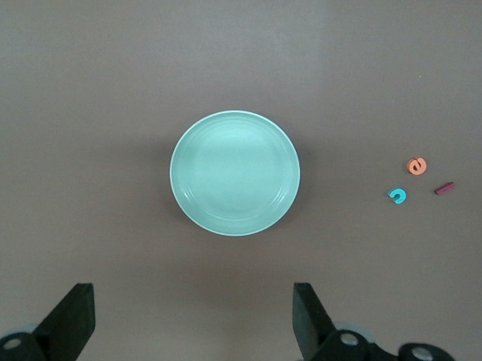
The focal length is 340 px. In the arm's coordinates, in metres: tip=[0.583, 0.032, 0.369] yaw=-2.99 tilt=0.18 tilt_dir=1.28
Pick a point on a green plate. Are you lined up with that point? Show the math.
Green plate: pixel (235, 167)
Going straight down, the gripper lands at: (227, 143)
Offset right in the picture ≈ 0.011 m
Offset up in the picture ≈ -0.039 m
Picture right, in the arm's axes = (cos(yaw), sin(yaw)) = (cos(-2.99), sin(-2.99)) = (-0.989, -0.151)
Picture up, in the arm's axes = (-sin(yaw), cos(yaw)) = (0.151, -0.989)
Move = offset right * picture right + offset up * picture up = 0.011 * (-0.989, -0.151) + (-0.039) * (0.151, -0.989) = (-0.017, 0.037) m
Goal = tip + move = (0.583, 0.032) + (-0.017, 0.037) = (0.566, 0.069) m
Distance to move = sqrt((-0.017)^2 + 0.037^2) = 0.041 m
Lined up (within 0.02 m)? 0.041 >= 0.02, so no
